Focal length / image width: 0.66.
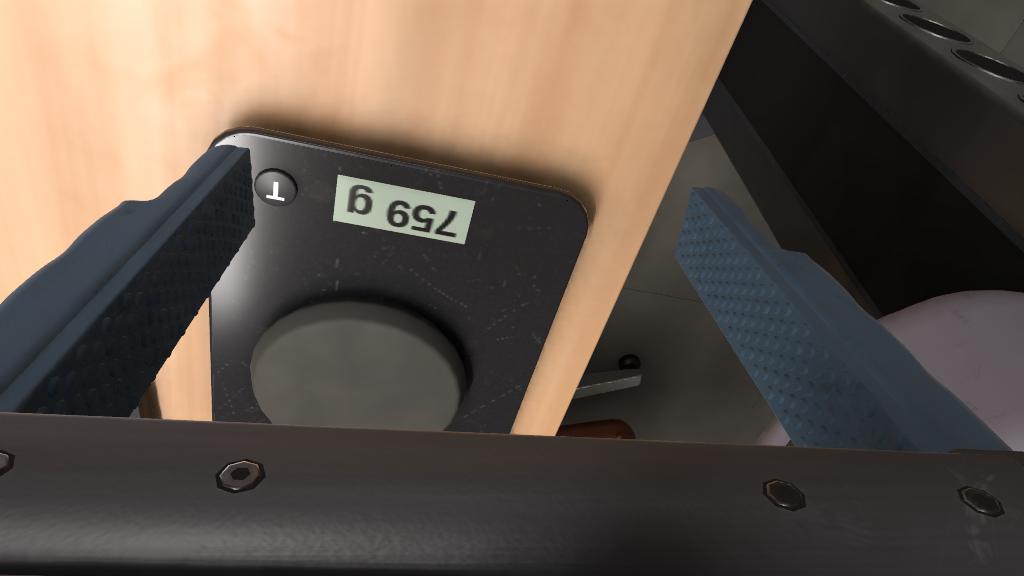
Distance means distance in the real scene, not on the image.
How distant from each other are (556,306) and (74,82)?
0.23 meters

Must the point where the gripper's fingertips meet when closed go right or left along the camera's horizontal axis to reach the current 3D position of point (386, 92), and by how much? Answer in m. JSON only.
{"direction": "left", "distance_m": 0.042}

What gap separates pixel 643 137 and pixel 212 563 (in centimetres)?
27.7

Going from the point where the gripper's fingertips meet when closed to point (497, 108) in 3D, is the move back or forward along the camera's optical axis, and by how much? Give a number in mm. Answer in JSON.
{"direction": "forward", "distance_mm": 90}

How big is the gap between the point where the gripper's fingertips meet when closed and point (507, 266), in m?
0.12

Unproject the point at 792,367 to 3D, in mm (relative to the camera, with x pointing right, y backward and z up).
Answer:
(58, -143, -16)

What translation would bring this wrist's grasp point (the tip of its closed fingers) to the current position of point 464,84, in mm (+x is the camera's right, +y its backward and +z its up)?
(-9, -83, 61)

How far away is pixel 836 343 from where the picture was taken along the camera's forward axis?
0.13 m

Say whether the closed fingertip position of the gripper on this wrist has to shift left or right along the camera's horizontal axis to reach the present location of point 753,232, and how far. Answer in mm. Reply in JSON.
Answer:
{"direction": "right", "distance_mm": 73}

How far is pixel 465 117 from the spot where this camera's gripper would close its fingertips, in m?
0.10

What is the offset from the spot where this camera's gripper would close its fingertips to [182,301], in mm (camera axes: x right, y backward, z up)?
(-60, 58, -28)

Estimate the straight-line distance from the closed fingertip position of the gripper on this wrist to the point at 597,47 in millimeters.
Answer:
115

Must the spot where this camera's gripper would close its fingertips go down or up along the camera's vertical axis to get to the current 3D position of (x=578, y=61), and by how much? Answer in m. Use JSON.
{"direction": "up", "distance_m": 0.069}

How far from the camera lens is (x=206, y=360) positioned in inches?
15.16

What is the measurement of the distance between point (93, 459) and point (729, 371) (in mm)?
1533

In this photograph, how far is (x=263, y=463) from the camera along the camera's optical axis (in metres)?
0.07

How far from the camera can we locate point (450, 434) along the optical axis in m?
0.08

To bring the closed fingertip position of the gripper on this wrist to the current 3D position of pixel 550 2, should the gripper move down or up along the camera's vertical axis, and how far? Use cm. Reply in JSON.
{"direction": "up", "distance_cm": 8.7}

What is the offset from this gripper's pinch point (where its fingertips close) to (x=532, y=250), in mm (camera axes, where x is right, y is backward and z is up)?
(21, -117, -7)

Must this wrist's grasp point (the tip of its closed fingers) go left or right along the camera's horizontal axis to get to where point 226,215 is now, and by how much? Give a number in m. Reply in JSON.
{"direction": "left", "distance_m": 0.061}
